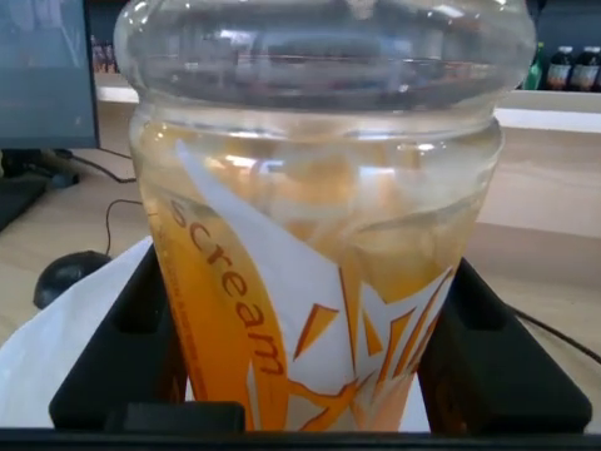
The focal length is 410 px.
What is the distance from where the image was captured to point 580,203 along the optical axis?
55.3cm

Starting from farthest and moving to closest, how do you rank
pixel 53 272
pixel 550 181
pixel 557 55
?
pixel 557 55
pixel 550 181
pixel 53 272

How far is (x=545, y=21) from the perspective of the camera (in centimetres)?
175.6

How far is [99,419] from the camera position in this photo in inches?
2.40

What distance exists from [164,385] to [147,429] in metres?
0.01

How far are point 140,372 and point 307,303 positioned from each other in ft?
0.10

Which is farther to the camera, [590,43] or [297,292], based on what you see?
[590,43]

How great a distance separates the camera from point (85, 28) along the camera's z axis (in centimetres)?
47.7

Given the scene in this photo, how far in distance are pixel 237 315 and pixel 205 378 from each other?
21 mm

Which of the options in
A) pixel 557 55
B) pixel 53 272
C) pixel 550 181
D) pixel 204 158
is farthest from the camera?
pixel 557 55

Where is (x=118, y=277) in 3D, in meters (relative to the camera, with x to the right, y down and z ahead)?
(-0.143, 0.041, 0.312)

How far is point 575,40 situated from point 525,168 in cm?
162.8

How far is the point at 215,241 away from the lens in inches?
2.58

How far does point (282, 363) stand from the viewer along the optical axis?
7.4 centimetres

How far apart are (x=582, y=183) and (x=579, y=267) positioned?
0.377 ft

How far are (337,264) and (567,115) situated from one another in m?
0.46

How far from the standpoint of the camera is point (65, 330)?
25.2 cm

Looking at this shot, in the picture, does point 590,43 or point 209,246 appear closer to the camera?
point 209,246

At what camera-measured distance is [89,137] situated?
51.5cm

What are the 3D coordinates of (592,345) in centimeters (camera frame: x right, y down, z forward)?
(26.2, 10.8, 39.1)

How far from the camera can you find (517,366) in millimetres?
73

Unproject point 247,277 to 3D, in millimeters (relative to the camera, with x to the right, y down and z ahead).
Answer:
(-9, 9, 67)
